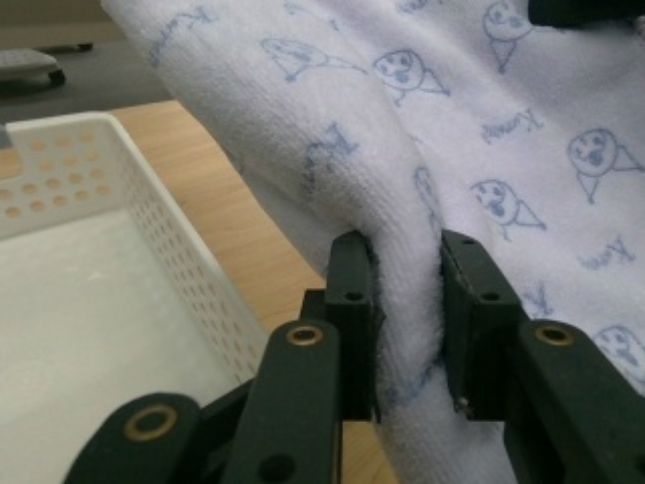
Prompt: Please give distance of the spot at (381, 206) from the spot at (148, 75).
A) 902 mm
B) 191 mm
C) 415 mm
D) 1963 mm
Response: D

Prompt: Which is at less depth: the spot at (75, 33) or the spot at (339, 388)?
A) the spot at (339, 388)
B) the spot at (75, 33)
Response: A

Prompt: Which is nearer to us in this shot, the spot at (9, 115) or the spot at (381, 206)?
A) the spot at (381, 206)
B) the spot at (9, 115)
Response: A

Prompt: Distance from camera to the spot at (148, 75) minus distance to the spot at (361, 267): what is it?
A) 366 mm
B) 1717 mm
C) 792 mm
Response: B

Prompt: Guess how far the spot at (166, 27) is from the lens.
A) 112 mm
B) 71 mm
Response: A

